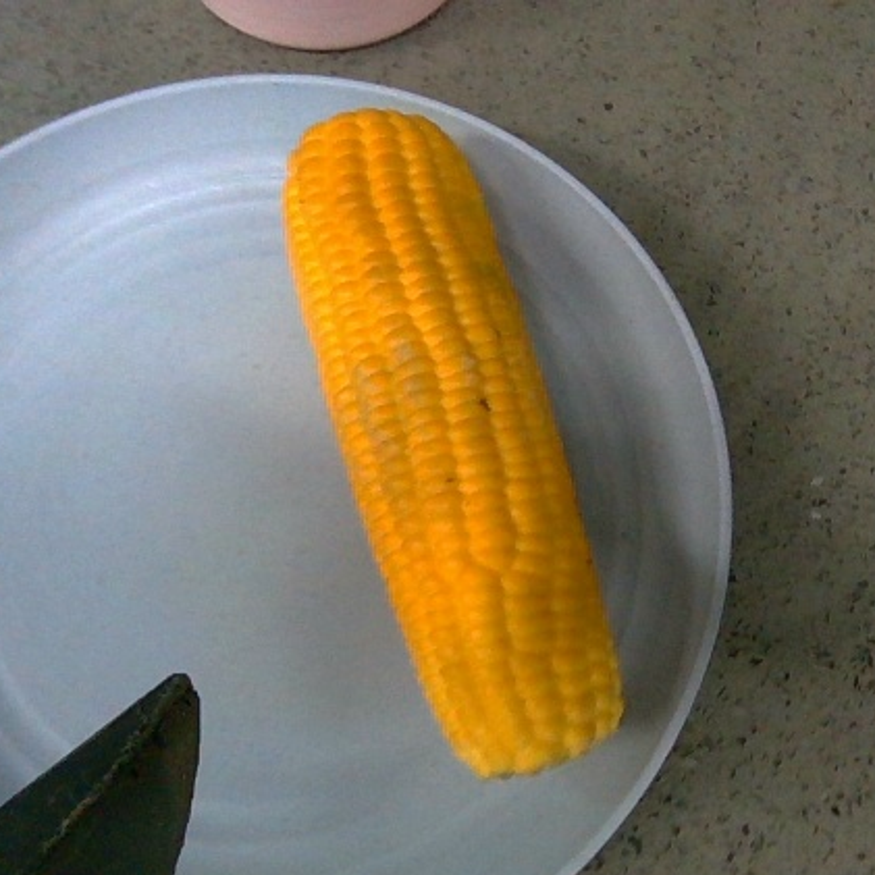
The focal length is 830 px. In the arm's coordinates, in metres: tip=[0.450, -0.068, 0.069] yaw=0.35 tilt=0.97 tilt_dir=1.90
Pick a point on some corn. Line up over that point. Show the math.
Corn: pixel (447, 435)
Where the gripper would land: (497, 771)
Gap right in the picture ≈ -0.011 m
Gap up in the picture ≈ 0.063 m
Picture right, in the arm's axes = (cos(yaw), sin(yaw)) = (cos(0.35), sin(0.35)) = (0.939, 0.343)
Picture up, in the arm's axes = (-sin(yaw), cos(yaw)) = (-0.343, 0.939)
Move = gap right × picture right + gap up × picture up = -0.011 × (0.939, 0.343) + 0.063 × (-0.343, 0.939) = (-0.032, 0.055) m
Goal = tip + move = (0.450, -0.068) + (-0.032, 0.055) = (0.418, -0.013) m
Distance to move = √((-0.032)² + 0.055²) = 0.064 m
Lined up before the move (within 0.02 m)? 0.064 ≥ 0.02, so no
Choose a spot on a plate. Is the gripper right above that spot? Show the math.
Plate: pixel (75, 585)
Where the gripper would land: (497, 771)
Gap right in the picture ≈ -0.102 m
Gap up in the picture ≈ 0.047 m
Picture right, in the arm's axes = (cos(yaw), sin(yaw)) = (cos(0.35), sin(0.35)) = (0.939, 0.343)
Picture up, in the arm's axes = (-sin(yaw), cos(yaw)) = (-0.343, 0.939)
Move = gap right × picture right + gap up × picture up = -0.102 × (0.939, 0.343) + 0.047 × (-0.343, 0.939) = (-0.112, 0.009) m
Goal = tip + move = (0.450, -0.068) + (-0.112, 0.009) = (0.338, -0.059) m
Distance to move = √((-0.112)² + 0.009²) = 0.112 m
Lined up (within 0.02 m)? 0.112 ≥ 0.02, so no
